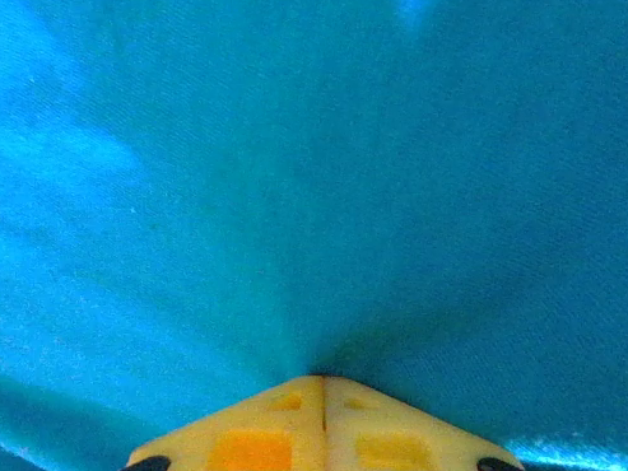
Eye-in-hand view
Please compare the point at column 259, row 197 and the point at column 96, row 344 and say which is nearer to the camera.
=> The point at column 259, row 197
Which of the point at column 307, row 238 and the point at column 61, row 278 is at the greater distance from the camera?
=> The point at column 61, row 278
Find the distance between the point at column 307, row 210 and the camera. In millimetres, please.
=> About 76 millimeters
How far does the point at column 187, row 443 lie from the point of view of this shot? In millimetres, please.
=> About 68 millimeters
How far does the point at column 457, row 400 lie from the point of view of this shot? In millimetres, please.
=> About 81 millimeters
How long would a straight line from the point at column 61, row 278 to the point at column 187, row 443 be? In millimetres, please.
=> About 57 millimeters
